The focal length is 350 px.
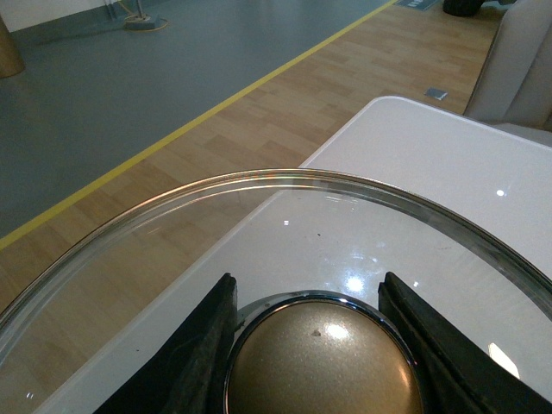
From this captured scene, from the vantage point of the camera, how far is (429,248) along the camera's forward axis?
170 mm

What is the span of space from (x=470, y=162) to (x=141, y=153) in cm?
155.7

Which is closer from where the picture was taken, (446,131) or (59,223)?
(446,131)

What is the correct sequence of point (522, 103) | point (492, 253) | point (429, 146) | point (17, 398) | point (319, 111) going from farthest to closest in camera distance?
point (319, 111)
point (522, 103)
point (429, 146)
point (492, 253)
point (17, 398)

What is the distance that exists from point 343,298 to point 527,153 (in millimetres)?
565

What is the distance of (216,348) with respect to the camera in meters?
0.071

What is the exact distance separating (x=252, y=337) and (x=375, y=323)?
0.092 feet

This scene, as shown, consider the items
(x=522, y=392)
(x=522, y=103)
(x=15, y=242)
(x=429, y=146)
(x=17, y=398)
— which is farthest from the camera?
(x=15, y=242)

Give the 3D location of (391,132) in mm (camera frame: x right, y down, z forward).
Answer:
(181, -125, 537)

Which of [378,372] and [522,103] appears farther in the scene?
[522,103]

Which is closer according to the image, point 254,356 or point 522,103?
point 254,356

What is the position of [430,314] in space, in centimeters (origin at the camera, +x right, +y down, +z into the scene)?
(3.6, 2.4, 7.9)

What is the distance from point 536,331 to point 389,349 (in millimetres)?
108

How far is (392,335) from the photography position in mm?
77

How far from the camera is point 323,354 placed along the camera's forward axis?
7.5 centimetres

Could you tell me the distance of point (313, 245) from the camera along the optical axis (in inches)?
7.53

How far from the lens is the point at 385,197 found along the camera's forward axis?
181mm

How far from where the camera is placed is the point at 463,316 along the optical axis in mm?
155

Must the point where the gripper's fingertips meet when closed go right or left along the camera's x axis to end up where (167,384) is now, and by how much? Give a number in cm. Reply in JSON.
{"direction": "left", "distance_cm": 2.8}

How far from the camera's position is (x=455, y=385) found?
6.2 centimetres

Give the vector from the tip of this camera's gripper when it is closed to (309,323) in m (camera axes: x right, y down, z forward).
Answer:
(-0.001, 0.004, -0.023)

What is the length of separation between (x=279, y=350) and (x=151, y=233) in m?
0.117

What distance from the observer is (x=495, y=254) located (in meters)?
0.155

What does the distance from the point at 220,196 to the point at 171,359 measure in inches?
4.94

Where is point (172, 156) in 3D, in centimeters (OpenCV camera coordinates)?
(-50.9, -27.8, 171.3)

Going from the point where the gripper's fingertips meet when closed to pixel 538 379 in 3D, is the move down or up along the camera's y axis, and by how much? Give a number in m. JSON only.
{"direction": "down", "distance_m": 0.046}

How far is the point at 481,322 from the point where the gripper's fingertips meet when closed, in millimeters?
100
